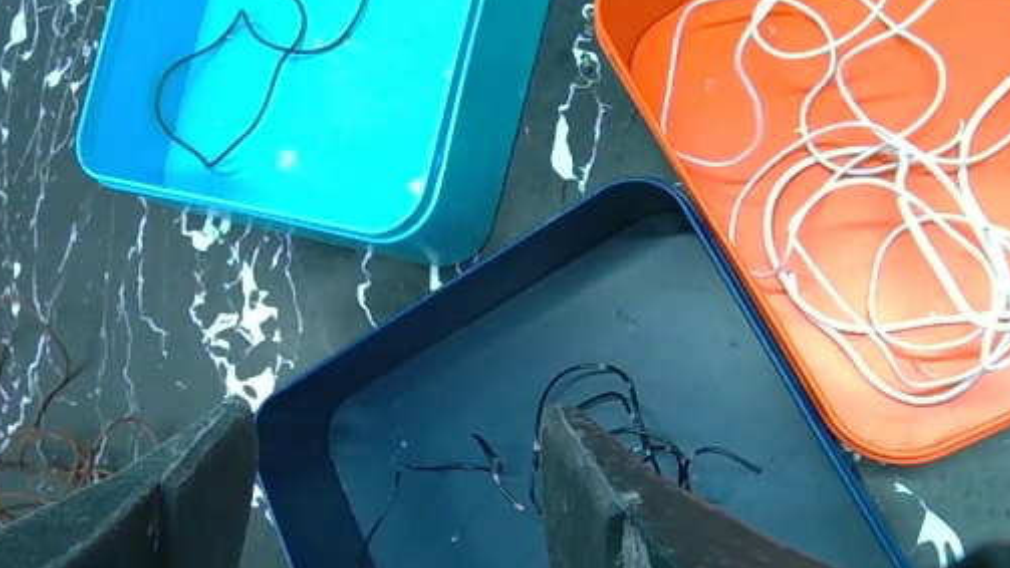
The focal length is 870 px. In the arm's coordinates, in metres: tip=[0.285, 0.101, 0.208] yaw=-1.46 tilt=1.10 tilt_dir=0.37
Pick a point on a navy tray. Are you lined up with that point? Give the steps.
Navy tray: at (615, 290)
Where the gripper would land if it went straight down: (652, 443)
Offset right in the image ≈ -0.011 m
Offset up in the image ≈ 0.059 m
Image right, in the arm's axes = (cos(yaw), sin(yaw)) = (cos(-1.46), sin(-1.46)) = (0.111, -0.994)
Image up, in the arm's axes = (-sin(yaw), cos(yaw)) = (0.994, 0.111)
Move = offset right × image right + offset up × image up = -0.011 × (0.111, -0.994) + 0.059 × (0.994, 0.111) = (0.057, 0.017) m
New position = tip + move = (0.285, 0.101) + (0.057, 0.017) = (0.342, 0.118) m
Distance to move = √(0.057² + 0.017²) = 0.059 m
Lined up (within 0.02 m)? 0.059 ≥ 0.02, so no
